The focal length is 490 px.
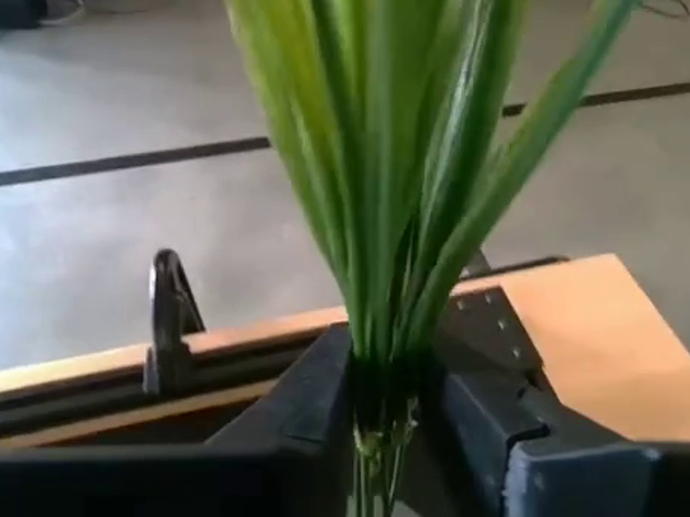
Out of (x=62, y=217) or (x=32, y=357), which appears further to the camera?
(x=62, y=217)

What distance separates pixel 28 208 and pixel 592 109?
2140 millimetres

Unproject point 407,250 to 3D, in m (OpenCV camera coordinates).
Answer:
(0.012, -0.001, 0.092)

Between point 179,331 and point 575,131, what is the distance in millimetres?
1994

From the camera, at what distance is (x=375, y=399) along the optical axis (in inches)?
3.91

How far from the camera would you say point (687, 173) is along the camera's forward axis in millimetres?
1783

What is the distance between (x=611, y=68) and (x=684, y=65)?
1.205ft

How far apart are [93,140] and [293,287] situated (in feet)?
3.29

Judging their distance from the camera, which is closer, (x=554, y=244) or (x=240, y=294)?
(x=240, y=294)

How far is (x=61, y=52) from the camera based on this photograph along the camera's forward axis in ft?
7.08

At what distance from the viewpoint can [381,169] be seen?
86 mm

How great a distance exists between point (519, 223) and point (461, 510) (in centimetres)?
162.3

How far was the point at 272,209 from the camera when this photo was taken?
62.55 inches

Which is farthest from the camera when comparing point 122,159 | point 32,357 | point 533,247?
point 122,159

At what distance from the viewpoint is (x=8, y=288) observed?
137.3 cm

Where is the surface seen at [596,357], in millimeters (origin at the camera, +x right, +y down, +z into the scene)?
(157, 62, 304)

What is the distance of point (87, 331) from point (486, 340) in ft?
4.16

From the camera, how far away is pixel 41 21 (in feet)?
7.58

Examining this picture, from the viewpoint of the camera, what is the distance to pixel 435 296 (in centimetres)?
9.3

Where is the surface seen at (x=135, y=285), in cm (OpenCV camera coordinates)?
(-58.9, 7.7, 138.9)

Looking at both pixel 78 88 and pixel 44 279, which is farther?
pixel 78 88

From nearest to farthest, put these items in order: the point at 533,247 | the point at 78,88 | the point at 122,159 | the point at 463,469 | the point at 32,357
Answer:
the point at 463,469 < the point at 32,357 < the point at 533,247 < the point at 122,159 < the point at 78,88

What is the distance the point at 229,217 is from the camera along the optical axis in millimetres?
1560
